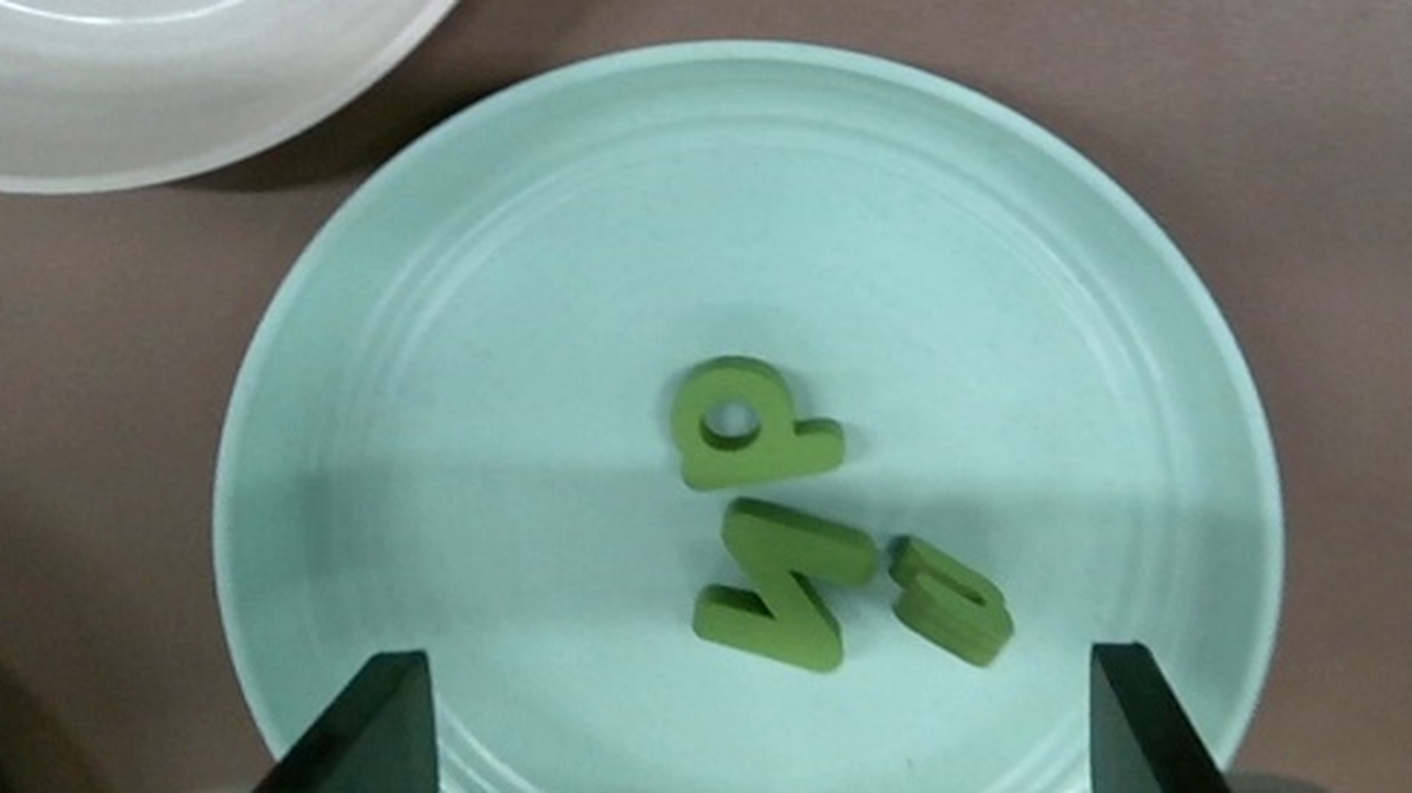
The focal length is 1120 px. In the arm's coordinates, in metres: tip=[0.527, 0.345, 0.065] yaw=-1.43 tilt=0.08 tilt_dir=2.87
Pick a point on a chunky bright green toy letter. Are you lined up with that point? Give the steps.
Chunky bright green toy letter: pixel (783, 624)
Spot straight below the gripper: (790, 491)
Offset right in the picture ≈ -0.002 m
Offset up in the picture ≈ -0.025 m
Picture right, in the arm's axes = (cos(yaw), sin(yaw)) = (cos(-1.43), sin(-1.43)) = (0.140, -0.990)
Picture up, in the arm's axes = (-sin(yaw), cos(yaw)) = (0.990, 0.140)
Move = offset right × picture right + offset up × picture up = -0.002 × (0.140, -0.990) + (-0.025) × (0.990, 0.140) = (-0.025, -0.002) m
Target = tip + move = (0.527, 0.345) + (-0.025, -0.002) = (0.502, 0.343) m
Distance to move = √((-0.025)² + (-0.002)²) = 0.025 m
Lined up (within 0.02 m)? 0.025 ≥ 0.02, so no
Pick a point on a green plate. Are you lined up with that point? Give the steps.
Green plate: pixel (450, 484)
Spot straight below the gripper: (790, 491)
Offset right in the picture ≈ -0.069 m
Offset up in the picture ≈ 0.003 m
Picture right, in the arm's axes = (cos(yaw), sin(yaw)) = (cos(-1.43), sin(-1.43)) = (0.140, -0.990)
Picture up, in the arm's axes = (-sin(yaw), cos(yaw)) = (0.990, 0.140)
Move = offset right × picture right + offset up × picture up = -0.069 × (0.140, -0.990) + 0.003 × (0.990, 0.140) = (-0.007, 0.069) m
Target = tip + move = (0.527, 0.345) + (-0.007, 0.069) = (0.520, 0.414) m
Distance to move = √((-0.007)² + 0.069²) = 0.069 m
Lined up (within 0.02 m)? 0.069 ≥ 0.02, so no
